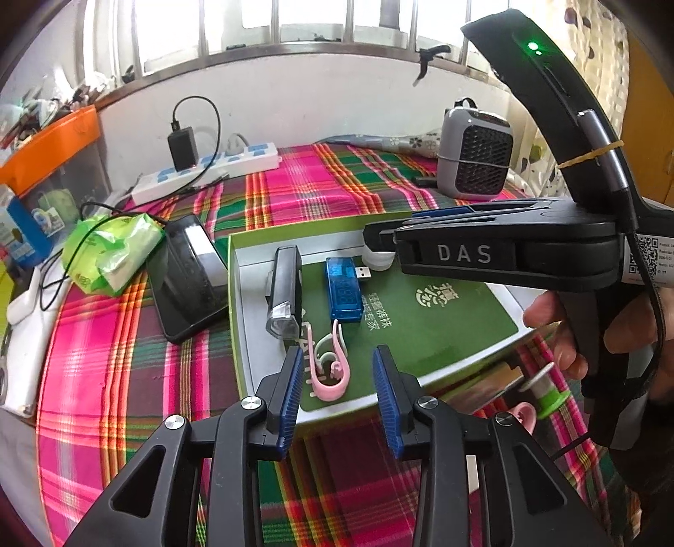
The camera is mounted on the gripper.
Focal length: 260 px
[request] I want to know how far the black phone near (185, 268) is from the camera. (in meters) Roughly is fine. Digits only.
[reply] 0.21
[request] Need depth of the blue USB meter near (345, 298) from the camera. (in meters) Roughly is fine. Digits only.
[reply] 0.17
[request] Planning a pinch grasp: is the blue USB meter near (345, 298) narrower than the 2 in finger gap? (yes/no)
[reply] Yes
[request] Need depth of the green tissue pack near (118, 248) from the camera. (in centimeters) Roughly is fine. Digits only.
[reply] 18
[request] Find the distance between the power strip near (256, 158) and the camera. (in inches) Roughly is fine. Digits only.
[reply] 14
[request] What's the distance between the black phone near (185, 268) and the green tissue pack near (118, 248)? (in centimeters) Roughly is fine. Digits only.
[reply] 8
